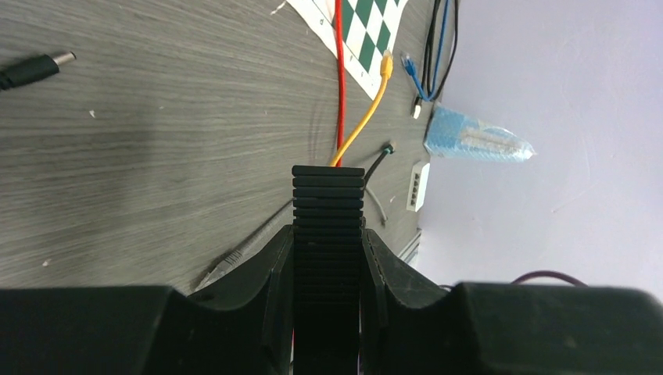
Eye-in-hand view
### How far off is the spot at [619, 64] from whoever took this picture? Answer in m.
0.703

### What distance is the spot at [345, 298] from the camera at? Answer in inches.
4.9

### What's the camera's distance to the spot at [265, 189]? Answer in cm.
29.1

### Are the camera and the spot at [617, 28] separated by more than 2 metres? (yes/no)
no

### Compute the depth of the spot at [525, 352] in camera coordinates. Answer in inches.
1.2

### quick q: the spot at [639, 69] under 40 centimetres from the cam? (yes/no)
no

